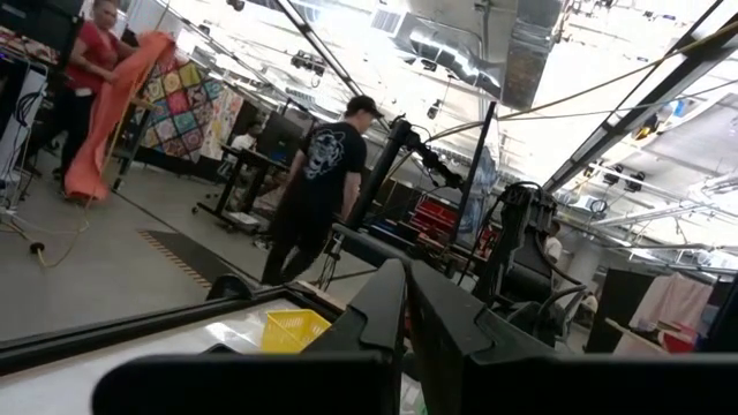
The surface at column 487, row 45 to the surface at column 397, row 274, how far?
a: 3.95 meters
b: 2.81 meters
a
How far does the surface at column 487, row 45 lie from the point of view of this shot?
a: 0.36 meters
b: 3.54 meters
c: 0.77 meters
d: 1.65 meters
b
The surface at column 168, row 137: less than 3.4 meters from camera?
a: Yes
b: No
b
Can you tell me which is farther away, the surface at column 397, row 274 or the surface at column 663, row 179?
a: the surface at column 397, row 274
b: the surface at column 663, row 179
b
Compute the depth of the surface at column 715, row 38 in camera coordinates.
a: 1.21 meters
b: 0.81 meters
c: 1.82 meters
c
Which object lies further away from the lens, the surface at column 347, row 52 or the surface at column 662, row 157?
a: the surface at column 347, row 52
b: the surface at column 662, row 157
a
